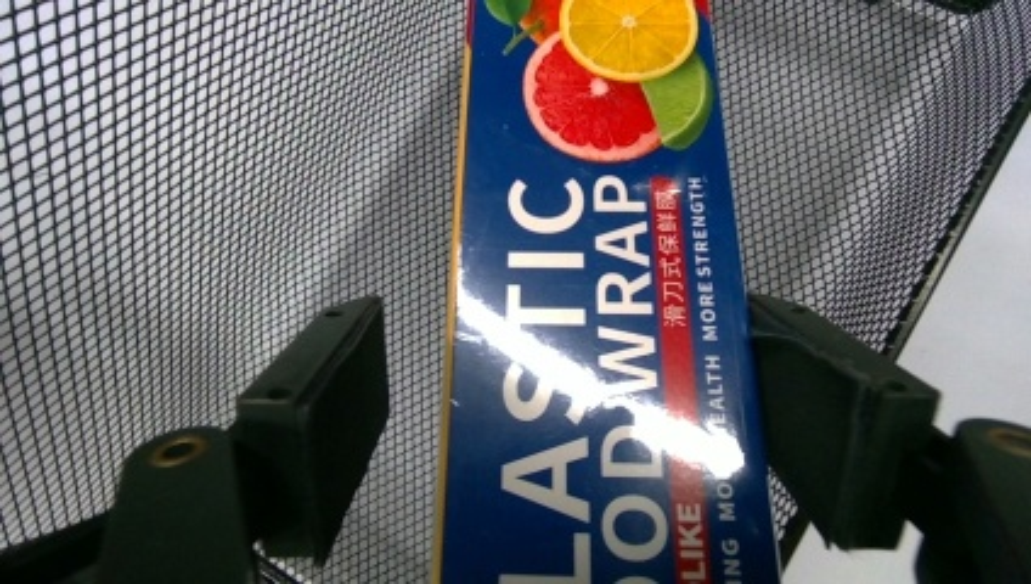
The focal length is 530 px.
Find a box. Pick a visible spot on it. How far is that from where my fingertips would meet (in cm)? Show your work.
Where the fingertips would meet: pixel (556, 322), depth ≈ 11.2 cm
Box: pixel (606, 490), depth ≈ 7.3 cm
Forward = object depth - fingertip depth = 7.3 - 11.2 = -3.9 cm
Right of the fingertips ≈ 0.4 cm
Down from the fingertips ≈ 2.1 cm
Distance = sqrt(forward^2 + right^2 + down^2) = sqrt((-3.9)^2 + 0.4^2 + 2.1^2) = 4.4 cm
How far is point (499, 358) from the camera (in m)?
0.079
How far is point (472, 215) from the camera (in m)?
0.087
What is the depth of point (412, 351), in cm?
20.6
